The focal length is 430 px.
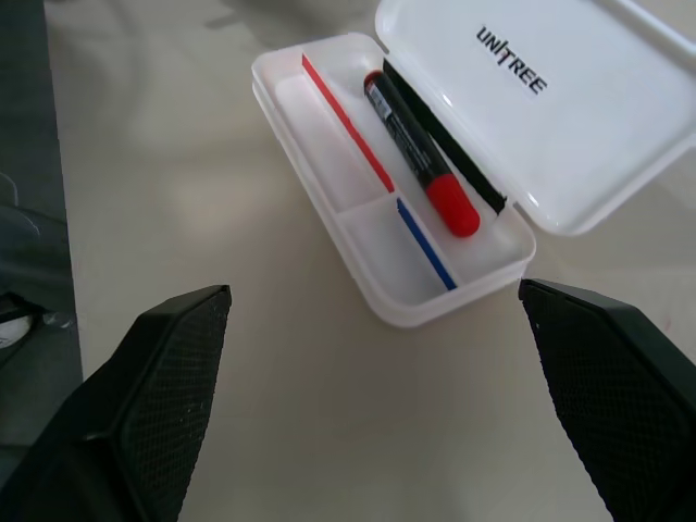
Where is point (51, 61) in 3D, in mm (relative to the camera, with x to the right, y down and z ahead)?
(-212, -146, 310)

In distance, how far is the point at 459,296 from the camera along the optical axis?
19.7 centimetres

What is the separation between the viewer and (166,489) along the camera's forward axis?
0.213 feet

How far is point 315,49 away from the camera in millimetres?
285

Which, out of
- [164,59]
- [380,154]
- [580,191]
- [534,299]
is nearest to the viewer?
[534,299]

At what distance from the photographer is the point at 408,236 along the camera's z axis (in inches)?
9.00

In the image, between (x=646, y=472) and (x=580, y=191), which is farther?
(x=580, y=191)

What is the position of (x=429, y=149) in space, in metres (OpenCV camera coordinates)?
(0.047, -0.061, 0.234)

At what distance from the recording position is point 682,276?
0.698 ft

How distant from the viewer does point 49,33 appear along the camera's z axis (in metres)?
0.328

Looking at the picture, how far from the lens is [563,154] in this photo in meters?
0.198

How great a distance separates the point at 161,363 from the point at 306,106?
0.807 feet

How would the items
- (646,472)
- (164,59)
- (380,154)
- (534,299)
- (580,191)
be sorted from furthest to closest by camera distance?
1. (164,59)
2. (380,154)
3. (580,191)
4. (534,299)
5. (646,472)

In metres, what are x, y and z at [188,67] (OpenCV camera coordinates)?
(-0.111, -0.140, 0.308)

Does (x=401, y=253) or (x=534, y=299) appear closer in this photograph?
(x=534, y=299)

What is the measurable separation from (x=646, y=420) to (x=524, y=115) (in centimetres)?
18.5

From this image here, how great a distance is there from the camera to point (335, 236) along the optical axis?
0.752 feet

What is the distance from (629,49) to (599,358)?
162 mm

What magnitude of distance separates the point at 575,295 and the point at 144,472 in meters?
0.080

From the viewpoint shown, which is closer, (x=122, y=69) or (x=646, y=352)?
(x=646, y=352)

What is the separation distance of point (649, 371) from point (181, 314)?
74 mm

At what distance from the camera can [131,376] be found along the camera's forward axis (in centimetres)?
6.1

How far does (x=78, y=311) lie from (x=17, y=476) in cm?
18.1
